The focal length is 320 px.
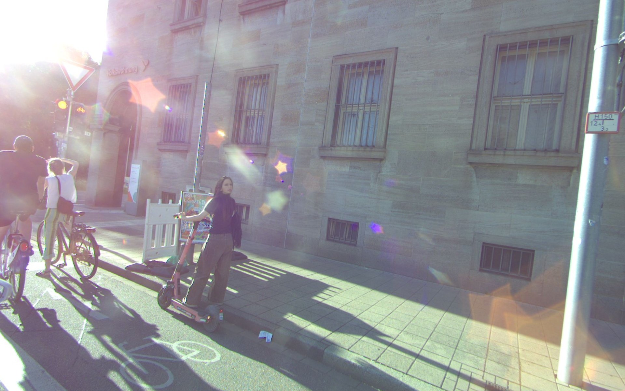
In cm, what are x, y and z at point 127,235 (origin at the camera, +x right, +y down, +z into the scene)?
(-480, 77, 827)

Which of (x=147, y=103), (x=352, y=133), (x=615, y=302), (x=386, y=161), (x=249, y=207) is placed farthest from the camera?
(x=147, y=103)

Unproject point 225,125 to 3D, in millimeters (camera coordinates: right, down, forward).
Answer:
(-2700, -2291, 9785)

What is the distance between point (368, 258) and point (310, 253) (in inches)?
60.0

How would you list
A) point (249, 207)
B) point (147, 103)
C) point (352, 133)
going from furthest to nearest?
point (147, 103) → point (249, 207) → point (352, 133)

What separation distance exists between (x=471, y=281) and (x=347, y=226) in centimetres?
286

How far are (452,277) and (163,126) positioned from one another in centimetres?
1026

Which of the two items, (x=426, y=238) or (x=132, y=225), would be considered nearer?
(x=426, y=238)

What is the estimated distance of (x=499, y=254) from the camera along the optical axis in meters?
6.05

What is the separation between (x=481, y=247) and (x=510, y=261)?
0.53 meters

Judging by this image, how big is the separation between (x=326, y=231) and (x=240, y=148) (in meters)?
3.56

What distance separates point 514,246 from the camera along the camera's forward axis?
5.78 m

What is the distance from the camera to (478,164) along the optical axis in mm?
6079

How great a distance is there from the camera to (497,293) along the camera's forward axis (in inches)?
230

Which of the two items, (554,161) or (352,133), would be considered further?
(352,133)

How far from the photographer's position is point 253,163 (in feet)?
30.0

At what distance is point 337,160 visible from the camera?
25.4ft

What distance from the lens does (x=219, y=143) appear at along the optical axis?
32.4 feet

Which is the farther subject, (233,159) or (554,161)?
(233,159)

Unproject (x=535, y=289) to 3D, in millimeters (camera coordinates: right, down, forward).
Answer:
(3851, 1420, 5577)

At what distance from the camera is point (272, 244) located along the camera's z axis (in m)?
8.55

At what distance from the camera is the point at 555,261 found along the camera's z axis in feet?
18.0

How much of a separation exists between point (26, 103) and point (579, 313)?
51.0m
